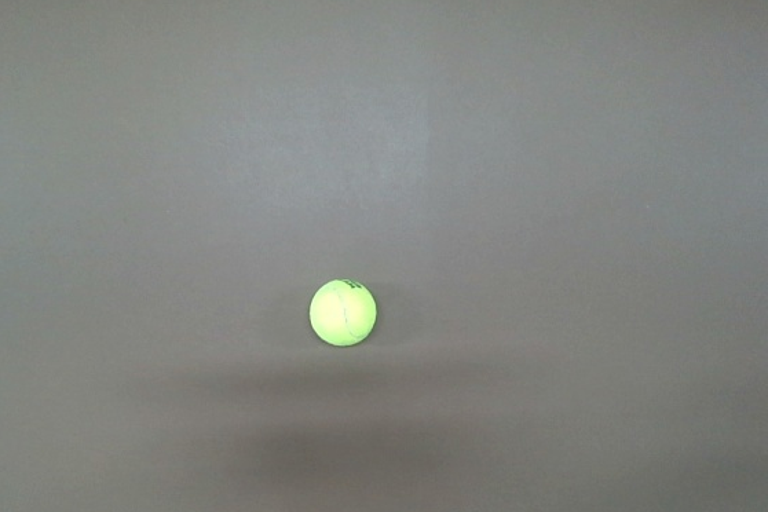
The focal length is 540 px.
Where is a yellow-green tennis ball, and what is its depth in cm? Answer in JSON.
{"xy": [344, 304], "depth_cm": 50.9}
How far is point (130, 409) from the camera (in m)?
0.59
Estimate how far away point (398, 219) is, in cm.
54.9
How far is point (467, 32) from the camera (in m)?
0.52
